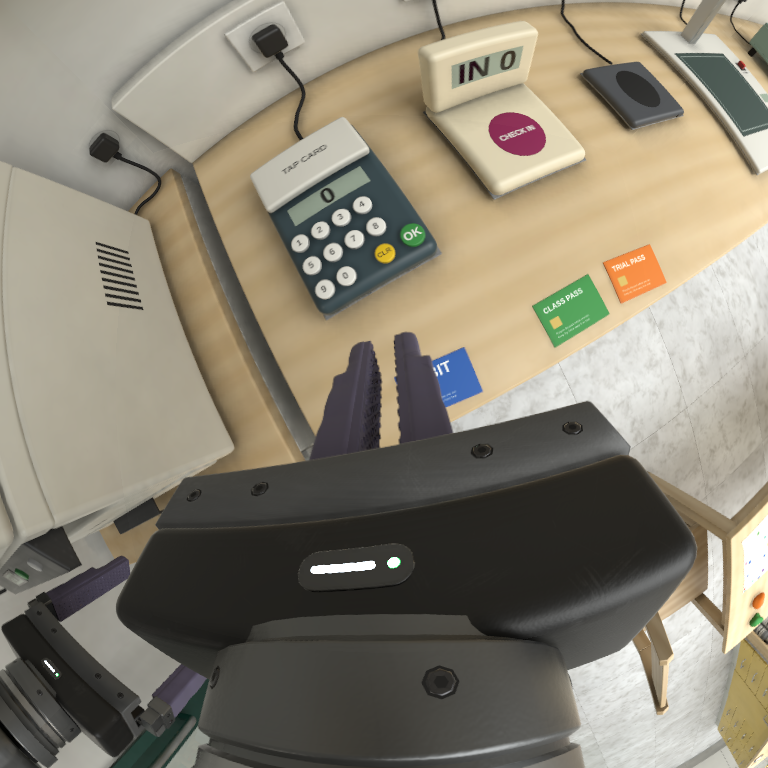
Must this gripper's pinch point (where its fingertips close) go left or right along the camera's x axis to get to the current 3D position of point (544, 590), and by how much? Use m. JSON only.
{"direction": "right", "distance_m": 0.020}

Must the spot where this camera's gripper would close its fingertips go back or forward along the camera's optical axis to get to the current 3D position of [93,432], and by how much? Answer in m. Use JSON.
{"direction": "forward", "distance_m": 0.037}

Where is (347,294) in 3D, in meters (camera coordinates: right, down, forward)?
(-0.039, -0.095, 0.353)

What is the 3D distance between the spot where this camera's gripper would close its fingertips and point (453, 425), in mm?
1003

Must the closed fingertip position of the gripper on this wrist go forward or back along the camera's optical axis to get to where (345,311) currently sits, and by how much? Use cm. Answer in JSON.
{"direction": "forward", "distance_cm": 20.4}

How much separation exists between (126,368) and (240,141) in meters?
0.376

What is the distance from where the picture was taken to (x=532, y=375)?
1.177ft

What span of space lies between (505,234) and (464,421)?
85.4cm

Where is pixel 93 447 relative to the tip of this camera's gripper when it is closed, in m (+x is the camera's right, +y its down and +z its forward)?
(-0.251, 0.069, 0.030)

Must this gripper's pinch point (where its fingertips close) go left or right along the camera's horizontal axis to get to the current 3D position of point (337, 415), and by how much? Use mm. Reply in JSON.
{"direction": "left", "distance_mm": 18}

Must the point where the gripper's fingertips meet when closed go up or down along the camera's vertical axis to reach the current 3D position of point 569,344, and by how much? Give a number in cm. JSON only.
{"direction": "up", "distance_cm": 3.1}

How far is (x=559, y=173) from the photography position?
33.3 cm

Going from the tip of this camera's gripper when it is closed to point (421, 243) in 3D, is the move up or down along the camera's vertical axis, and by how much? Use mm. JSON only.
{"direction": "up", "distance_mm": 131}

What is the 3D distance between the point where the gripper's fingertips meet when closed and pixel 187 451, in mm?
275

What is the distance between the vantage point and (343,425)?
0.109 m

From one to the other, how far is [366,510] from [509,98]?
48.6 centimetres

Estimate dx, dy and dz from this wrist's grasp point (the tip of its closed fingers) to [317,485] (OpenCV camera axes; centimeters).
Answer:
(-1.6, 3.6, -11.5)

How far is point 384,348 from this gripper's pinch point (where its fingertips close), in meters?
0.201

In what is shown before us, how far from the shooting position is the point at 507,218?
0.350m

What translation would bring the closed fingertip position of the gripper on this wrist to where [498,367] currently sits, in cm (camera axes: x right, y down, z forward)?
(12.5, -0.4, 17.9)
